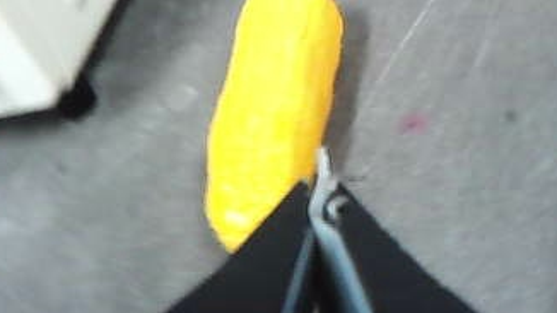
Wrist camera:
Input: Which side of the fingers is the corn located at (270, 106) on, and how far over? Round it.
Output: left by 2 centimeters
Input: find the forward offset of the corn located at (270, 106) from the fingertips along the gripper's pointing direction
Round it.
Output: 13 centimeters
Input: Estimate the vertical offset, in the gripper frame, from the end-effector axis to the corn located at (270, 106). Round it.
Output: down by 4 centimeters
